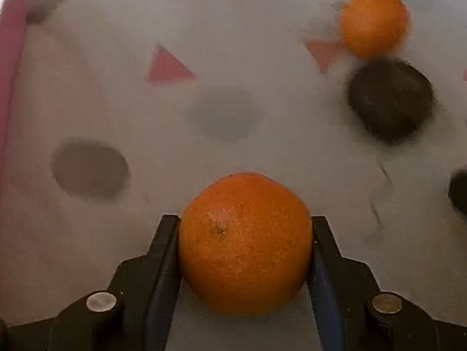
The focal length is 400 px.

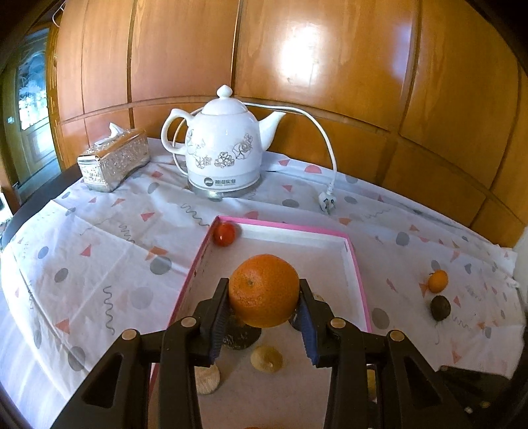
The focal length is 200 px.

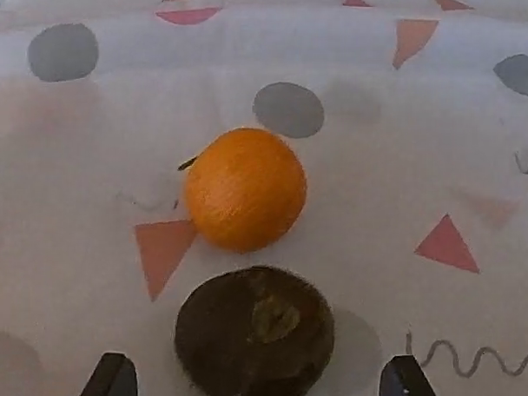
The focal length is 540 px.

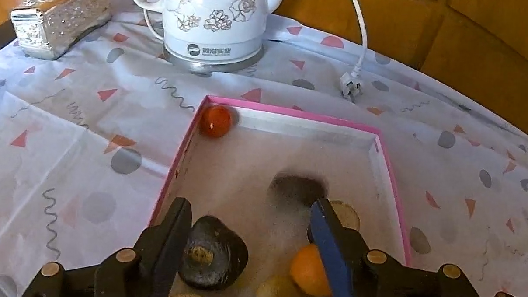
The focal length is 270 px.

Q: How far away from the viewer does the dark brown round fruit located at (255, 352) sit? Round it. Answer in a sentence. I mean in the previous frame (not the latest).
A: That's 13cm.
